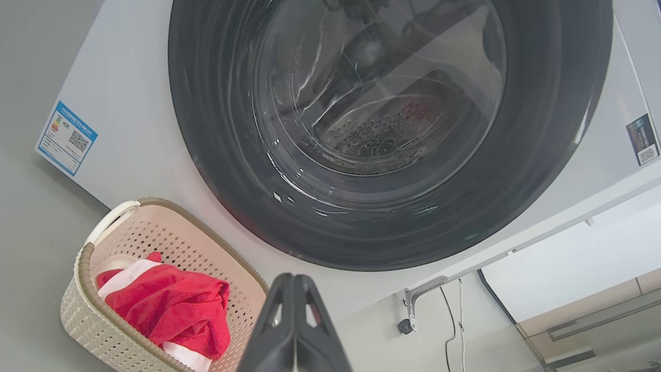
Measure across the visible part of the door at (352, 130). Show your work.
Actual span ≈ 44.1 cm
Opposite edges: (180, 130), (586, 130)
Apparent span = 586 − 180 = 406 px
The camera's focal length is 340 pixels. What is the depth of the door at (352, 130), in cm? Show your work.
Depth = focal length × actual span / apparent span = 340 × 44.1 / 406 = 36.9 cm
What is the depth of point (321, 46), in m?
0.40
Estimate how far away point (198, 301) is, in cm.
39.6
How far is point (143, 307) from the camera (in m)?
0.40
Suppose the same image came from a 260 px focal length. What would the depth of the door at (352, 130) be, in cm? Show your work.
Depth = focal length × actual span / apparent span = 260 × 44.1 / 406 = 28.2 cm
